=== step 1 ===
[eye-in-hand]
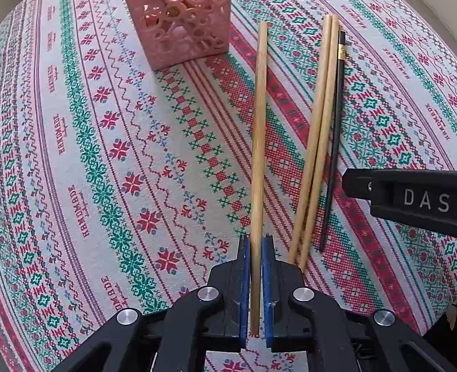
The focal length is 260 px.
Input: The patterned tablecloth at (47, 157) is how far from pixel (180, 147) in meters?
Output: 0.121
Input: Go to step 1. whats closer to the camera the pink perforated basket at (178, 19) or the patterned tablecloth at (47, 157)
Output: pink perforated basket
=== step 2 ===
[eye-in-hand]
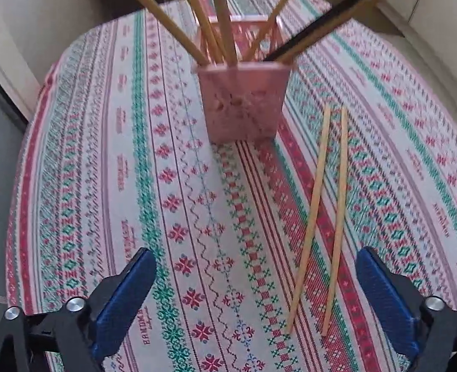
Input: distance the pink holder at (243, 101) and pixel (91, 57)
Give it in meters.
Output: 0.316
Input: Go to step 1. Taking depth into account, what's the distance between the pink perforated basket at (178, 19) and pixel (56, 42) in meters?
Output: 0.183
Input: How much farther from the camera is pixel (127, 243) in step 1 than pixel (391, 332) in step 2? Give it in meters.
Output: 0.101
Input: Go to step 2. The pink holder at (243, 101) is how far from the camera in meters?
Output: 0.208
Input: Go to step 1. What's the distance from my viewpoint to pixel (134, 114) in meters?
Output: 0.187
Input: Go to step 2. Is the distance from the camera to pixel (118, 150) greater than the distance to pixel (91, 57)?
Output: no
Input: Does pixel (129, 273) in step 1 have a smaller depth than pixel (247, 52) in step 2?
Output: yes
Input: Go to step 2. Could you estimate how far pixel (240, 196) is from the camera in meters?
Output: 0.236
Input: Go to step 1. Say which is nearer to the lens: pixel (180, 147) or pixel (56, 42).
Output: pixel (180, 147)
